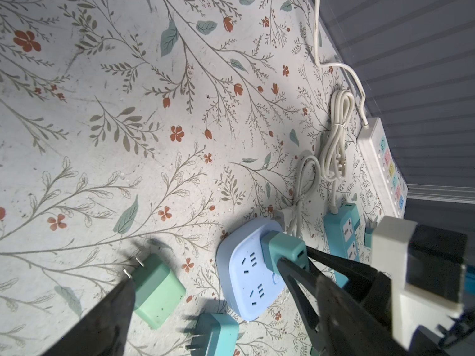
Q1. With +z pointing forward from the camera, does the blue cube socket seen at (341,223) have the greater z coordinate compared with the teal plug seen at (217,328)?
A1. Yes

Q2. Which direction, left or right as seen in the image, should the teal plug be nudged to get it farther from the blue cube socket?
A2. Left

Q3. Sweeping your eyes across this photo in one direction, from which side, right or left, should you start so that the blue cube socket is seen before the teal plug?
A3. Right

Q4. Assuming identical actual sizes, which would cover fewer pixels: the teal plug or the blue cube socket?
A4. The blue cube socket

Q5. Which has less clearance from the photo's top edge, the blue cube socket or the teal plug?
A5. The blue cube socket

